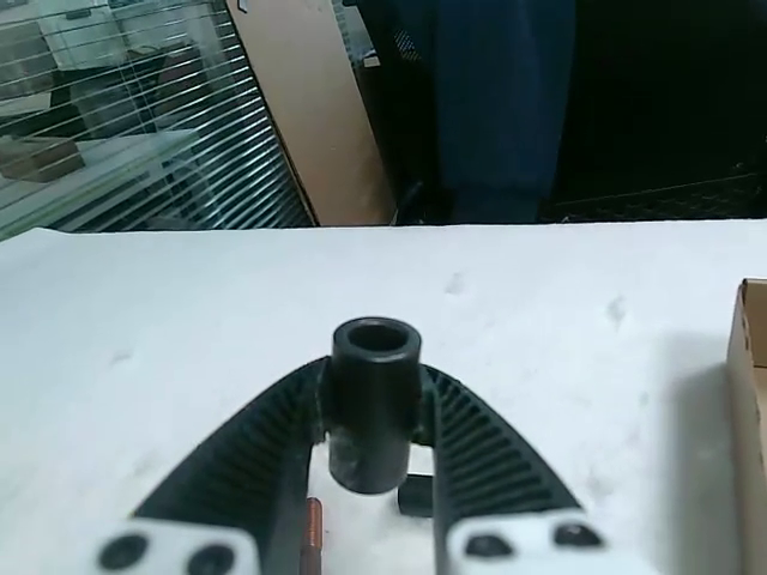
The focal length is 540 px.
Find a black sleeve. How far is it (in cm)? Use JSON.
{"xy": [373, 401], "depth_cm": 11.9}
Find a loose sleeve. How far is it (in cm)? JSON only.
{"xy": [417, 494], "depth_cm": 22.2}
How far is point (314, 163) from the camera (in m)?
0.806
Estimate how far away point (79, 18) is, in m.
0.689
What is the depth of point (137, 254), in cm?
47.4
